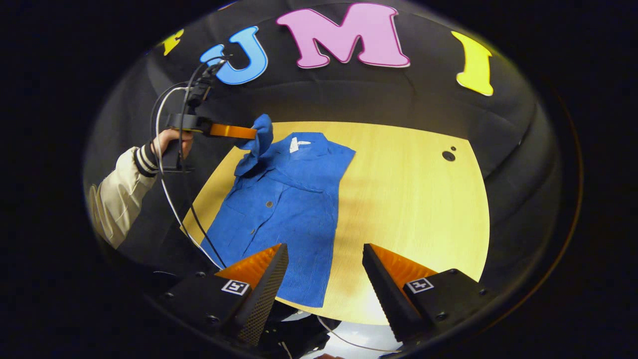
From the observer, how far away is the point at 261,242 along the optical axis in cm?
37.2

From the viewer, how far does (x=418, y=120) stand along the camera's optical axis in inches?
20.13

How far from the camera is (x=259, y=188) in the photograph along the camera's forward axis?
0.53m

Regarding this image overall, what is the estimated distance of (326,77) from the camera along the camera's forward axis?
1.484 ft

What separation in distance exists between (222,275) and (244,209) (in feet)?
1.44

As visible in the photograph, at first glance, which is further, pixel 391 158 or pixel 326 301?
pixel 391 158

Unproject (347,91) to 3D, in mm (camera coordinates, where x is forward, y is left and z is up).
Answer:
(498, -100, 385)

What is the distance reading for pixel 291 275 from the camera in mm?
314

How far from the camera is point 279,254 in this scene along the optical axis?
12.0 centimetres

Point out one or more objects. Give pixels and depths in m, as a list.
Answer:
- yellow wooden table [413,209]: 0.370 m

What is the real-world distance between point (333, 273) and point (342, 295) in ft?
0.22

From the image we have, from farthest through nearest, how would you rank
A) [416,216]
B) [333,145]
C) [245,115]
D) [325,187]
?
[245,115]
[333,145]
[325,187]
[416,216]

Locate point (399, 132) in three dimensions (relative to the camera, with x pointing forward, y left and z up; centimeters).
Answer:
(56.8, -32.5, 23.8)

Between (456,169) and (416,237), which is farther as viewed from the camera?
(456,169)

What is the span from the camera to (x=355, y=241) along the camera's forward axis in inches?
13.99

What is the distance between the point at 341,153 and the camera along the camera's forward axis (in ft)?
1.74

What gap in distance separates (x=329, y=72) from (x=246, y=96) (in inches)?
16.99

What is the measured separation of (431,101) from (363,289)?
27.08 inches
